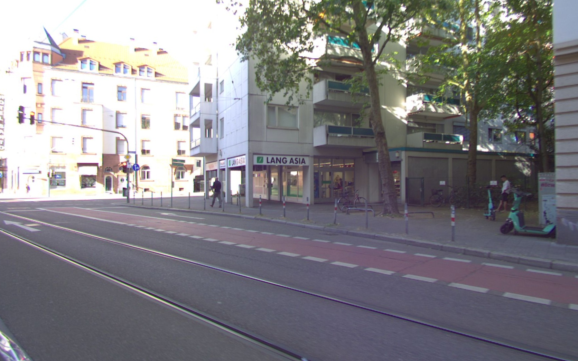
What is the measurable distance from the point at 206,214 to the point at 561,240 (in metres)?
14.3

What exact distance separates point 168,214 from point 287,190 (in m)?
13.1

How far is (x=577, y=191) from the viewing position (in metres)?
7.93

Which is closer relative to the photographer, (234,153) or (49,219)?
(49,219)

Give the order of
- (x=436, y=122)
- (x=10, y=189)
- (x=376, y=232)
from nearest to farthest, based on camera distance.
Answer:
(x=376, y=232) → (x=436, y=122) → (x=10, y=189)

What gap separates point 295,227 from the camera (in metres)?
12.8

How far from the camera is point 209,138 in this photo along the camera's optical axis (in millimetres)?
28491

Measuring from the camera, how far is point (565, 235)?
316 inches

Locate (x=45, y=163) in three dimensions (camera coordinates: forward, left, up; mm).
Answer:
(42610, 30385, 2055)

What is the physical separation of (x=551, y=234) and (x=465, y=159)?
1556 centimetres

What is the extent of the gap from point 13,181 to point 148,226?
47625 millimetres

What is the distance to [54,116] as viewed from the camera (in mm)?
43196

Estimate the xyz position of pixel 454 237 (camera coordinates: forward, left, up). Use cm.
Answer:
(932, -444, -149)

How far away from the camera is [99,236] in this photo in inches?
383

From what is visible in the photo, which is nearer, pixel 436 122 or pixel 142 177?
pixel 436 122

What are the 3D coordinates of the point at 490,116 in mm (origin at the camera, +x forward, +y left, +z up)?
(25047, -14534, 4454)

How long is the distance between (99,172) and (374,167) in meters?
37.4

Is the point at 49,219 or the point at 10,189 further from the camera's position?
the point at 10,189

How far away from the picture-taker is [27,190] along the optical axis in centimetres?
4018

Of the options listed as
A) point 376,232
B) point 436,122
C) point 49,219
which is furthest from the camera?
point 436,122

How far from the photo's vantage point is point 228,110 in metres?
24.4

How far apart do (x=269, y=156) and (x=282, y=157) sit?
34.7 inches

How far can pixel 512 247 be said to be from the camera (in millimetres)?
7898
